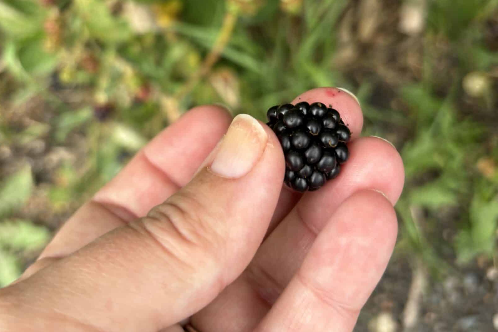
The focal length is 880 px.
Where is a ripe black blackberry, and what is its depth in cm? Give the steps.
Position in the image: (310, 143)
Opposite edges: (297, 103), (323, 185)
Apparent size = √((323 − 297)² + (185 − 103)²) = 86 px
Physical size ≈ 2.0 cm
Depth = focal length × physical size / apparent size = 880 × 2.0 / 86 = 20.5 cm
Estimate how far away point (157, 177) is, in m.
0.24
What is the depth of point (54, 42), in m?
0.28
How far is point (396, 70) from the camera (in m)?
0.31
